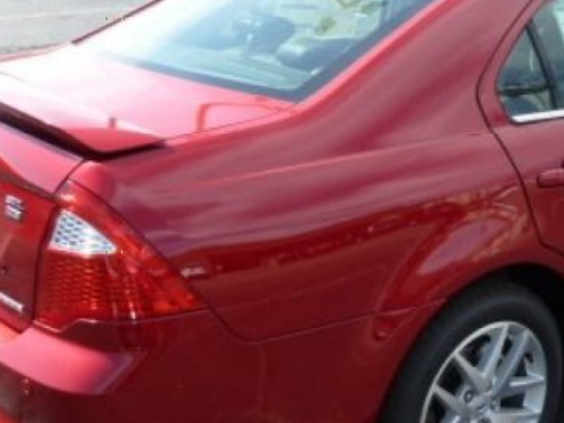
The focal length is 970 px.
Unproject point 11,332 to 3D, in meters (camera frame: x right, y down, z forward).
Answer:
(-0.63, 0.28, 2.44)

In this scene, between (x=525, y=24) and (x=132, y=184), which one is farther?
(x=525, y=24)

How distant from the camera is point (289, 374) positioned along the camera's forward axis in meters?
2.34

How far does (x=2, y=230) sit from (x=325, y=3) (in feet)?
4.12

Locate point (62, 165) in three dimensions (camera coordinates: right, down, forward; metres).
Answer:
(-0.49, -0.11, 2.30)

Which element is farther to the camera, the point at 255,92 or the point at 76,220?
the point at 255,92

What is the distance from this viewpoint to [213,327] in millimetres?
2225

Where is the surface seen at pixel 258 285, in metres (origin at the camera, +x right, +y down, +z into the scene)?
(-0.05, 0.17, 2.26)

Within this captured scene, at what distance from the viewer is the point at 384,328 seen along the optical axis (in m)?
2.44

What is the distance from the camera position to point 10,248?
2.43 m

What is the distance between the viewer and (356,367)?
242cm

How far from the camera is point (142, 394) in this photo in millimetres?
2207

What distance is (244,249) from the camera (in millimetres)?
2241

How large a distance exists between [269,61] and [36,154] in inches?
32.1

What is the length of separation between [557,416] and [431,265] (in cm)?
114

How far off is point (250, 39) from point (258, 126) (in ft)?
2.42

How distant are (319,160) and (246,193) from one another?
0.22 meters

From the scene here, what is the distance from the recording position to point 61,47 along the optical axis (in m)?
3.47

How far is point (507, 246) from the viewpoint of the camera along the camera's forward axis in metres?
2.61

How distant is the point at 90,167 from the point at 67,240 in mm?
169
